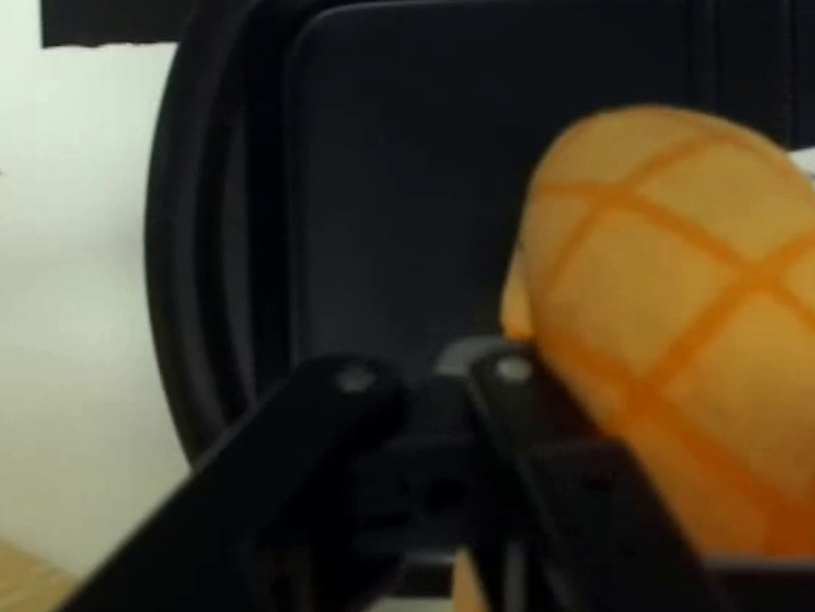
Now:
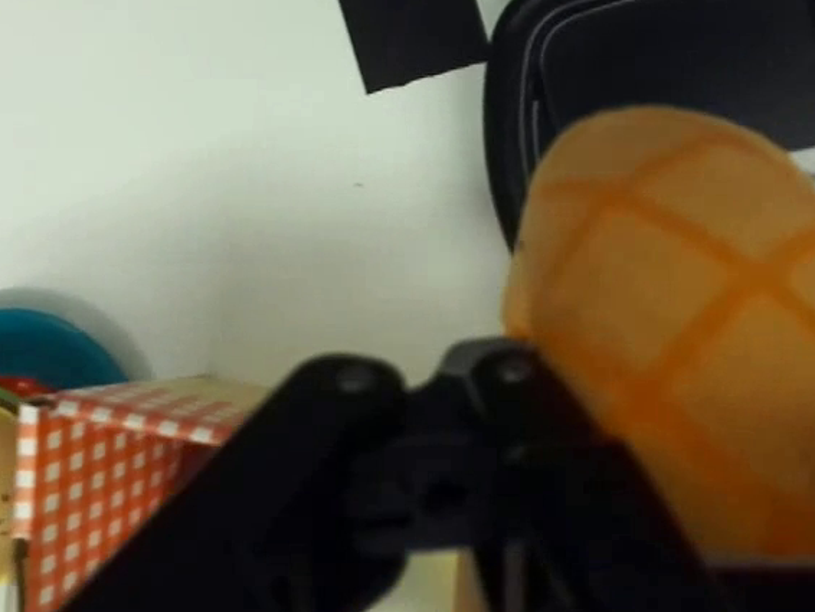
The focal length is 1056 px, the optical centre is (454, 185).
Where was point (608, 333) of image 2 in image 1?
moved
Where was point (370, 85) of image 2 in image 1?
[49, 37]
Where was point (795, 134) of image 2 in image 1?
hidden
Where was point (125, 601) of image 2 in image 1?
on the gripper
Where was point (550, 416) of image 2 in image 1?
on the gripper
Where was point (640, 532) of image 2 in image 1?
on the gripper
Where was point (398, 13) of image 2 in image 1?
out of view
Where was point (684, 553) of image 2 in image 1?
on the gripper
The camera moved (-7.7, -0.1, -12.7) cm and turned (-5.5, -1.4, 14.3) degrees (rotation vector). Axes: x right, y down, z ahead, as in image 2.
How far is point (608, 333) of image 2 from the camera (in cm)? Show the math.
In image 1: it moved, so can't triangulate
Estimated depth ≈ 12.8 cm
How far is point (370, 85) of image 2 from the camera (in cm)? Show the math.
In image 1: (49, 37)
Lens distortion: small
Corrected for the turn = (49, 37) rotated by (5.5, 1.4, -14.3) degrees = (36, 38)
Disparity in x = 36 - 370 = -334 px
Pixels from centre = 36 - 454 = -418 px
Depth = (focal length × move right - pixels from centre × move ahead) / disparity = (1056 × (-7.7) - (-418) × (-12.7)) / (-334) = (-8131.2 - 5308.6) / (-334) = -13439.8 / (-334) = 40.2 cm
